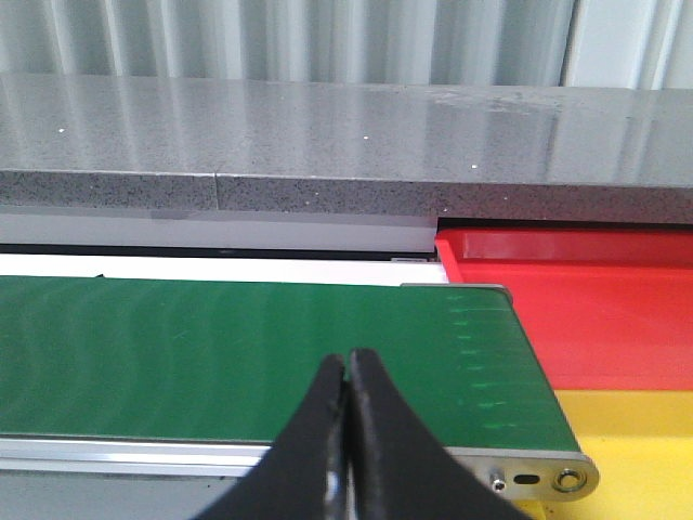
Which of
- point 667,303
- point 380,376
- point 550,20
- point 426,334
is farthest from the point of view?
point 550,20

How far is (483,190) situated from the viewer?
50.7 cm

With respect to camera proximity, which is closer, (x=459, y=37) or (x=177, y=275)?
(x=177, y=275)

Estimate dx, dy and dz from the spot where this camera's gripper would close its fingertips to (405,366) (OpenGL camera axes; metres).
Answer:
(0.030, -0.034, -0.180)

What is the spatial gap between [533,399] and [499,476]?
0.050m

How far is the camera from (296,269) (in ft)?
1.781

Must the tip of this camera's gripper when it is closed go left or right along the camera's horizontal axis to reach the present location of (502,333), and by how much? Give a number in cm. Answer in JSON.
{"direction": "right", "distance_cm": 9.4}

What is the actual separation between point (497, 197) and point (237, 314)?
28.6 centimetres

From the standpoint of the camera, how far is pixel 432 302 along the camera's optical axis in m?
0.357

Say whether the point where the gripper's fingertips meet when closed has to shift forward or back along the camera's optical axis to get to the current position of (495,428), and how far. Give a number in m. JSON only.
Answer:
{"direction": "forward", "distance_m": 0.139}

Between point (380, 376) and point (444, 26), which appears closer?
point (380, 376)

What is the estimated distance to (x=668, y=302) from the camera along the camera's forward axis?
484mm

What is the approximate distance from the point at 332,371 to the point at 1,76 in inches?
45.98

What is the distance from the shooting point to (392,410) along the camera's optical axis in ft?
0.287

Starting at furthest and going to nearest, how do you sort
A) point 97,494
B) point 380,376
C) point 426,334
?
point 426,334 > point 97,494 > point 380,376

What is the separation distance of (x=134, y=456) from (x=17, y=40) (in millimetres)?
1084

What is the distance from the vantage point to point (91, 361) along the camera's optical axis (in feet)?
0.984

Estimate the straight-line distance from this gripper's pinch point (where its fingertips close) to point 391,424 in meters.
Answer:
0.035

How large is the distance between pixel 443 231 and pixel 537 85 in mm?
658

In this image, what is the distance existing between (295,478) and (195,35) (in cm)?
111.5

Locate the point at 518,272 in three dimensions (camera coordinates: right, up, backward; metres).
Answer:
(0.168, -0.024, -0.531)

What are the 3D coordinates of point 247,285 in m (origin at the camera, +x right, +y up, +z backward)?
(-0.073, -0.026, -0.375)

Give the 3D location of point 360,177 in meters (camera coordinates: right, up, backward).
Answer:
(0.010, 0.069, -0.515)

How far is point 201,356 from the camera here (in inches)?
11.97

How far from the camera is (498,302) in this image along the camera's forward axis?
0.358m

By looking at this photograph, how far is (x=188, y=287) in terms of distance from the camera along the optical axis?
37.2 centimetres
